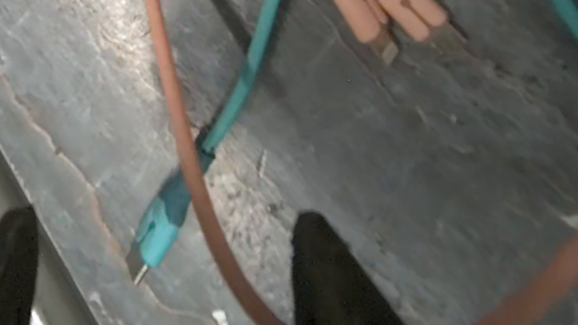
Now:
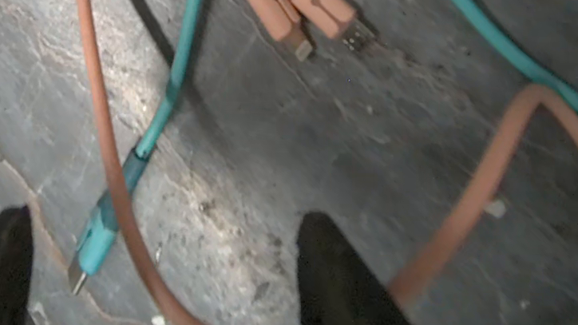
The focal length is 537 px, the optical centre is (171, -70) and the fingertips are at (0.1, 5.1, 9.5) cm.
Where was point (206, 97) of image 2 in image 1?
[277, 99]
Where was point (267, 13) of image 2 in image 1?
[353, 13]
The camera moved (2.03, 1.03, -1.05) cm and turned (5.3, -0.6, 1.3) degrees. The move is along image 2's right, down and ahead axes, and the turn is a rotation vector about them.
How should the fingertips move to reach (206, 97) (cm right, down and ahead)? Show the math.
Match in image 1: (277, 99)
Lens distortion: small
With the camera's turn undone = (277, 99) rotated by (-5.3, 0.6, -1.3) degrees = (291, 153)
Shift in x = 291 - 206 = 85 px
Pixels from centre = 291 - 171 = 120 px
Depth = (focal length * move right - pixels from centre * move ahead) / shift = (537 * 2.03 - 120 * (-1.05)) / 85 = (1090.11 - (-126)) / 85 = 1216.11 / 85 = 14.3 cm
Right of the camera: about 1.0 cm
Down from the camera: about 4.2 cm
From the fingertips = (right, down, depth) - fingertips = (1.0, 4.2, 14.3) - (0.1, 5.1, 9.5) = (0.9, -0.9, 4.8) cm
Would the fingertips close on that exact spot? no
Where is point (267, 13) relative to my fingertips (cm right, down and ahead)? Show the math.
Match in image 1: (353, 13)
Lens distortion: small
With the camera's turn undone = (353, 13) rotated by (-5.3, 0.6, -1.3) degrees = (365, 61)
Shift in x = 365 - 267 = 98 px
Pixels from centre = 365 - 171 = 194 px
Depth = (focal length * move right - pixels from centre * move ahead) / shift = (537 * 2.03 - 194 * (-1.05)) / 98 = (1090.11 - (-203.7)) / 98 = 1293.81 / 98 = 13.2 cm
Right of the camera = (x - centre x) * depth / focal length = (267 - 171) * 13.2 / 537 = 2.4 cm
Down from the camera = (y - centre y) * depth / focal length = (13 - (-70)) * 13.2 / 537 = 2.0 cm
From the fingertips = (right, down, depth) - fingertips = (2.4, 2.0, 13.2) - (0.1, 5.1, 9.5) = (2.3, -3.1, 3.7) cm
Would the fingertips close on that exact spot? no
